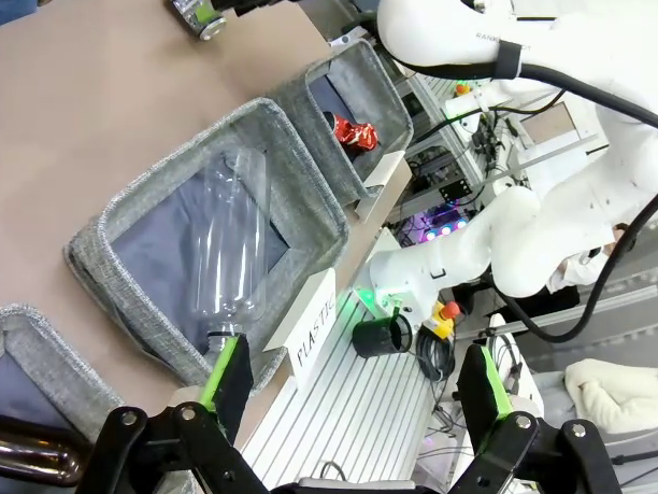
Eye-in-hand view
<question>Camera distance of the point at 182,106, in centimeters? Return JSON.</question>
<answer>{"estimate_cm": 48.7}</answer>
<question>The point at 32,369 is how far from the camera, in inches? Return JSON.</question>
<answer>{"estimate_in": 10.4}</answer>
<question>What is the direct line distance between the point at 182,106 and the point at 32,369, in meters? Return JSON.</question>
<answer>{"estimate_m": 0.380}</answer>
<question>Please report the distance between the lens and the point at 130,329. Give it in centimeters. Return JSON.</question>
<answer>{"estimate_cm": 32.8}</answer>
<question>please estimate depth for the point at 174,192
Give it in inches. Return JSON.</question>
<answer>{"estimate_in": 17.3}</answer>
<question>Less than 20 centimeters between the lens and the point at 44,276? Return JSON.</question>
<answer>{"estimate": false}</answer>
